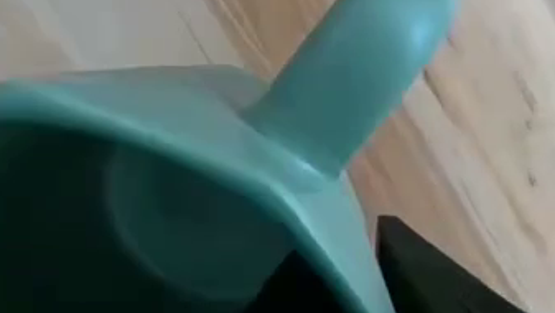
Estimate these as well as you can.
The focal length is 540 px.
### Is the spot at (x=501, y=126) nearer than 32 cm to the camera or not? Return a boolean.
true

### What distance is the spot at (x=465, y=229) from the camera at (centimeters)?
18.0 cm

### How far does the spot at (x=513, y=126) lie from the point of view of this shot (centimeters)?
17.3 cm

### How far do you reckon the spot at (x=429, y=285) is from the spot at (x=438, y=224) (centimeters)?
11.1 cm

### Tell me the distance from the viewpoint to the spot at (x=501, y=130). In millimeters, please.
173 mm

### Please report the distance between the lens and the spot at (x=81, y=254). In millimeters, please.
132 mm

